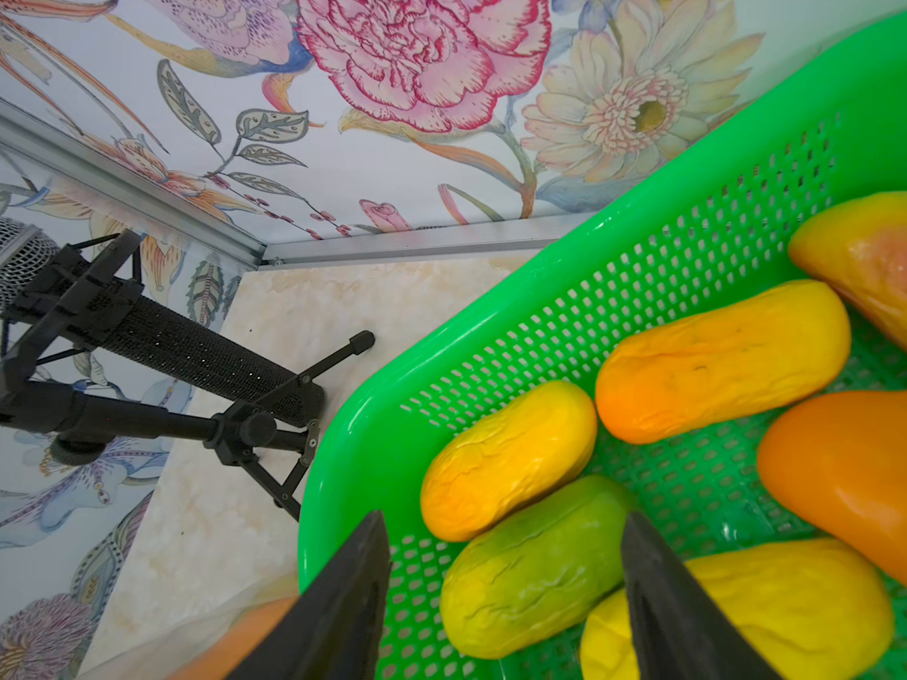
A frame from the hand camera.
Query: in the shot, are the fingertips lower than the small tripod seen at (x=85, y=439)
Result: Yes.
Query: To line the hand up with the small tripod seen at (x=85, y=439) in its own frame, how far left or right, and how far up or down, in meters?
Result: The gripper should go 0.235 m left and 0.064 m down.
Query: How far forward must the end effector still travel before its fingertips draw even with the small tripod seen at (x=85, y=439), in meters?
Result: Still 0.098 m.
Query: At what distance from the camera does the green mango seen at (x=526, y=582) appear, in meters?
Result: Maybe 0.165 m.
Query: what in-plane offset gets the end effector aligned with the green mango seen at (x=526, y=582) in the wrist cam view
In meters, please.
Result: 0.005 m right and 0.079 m down.
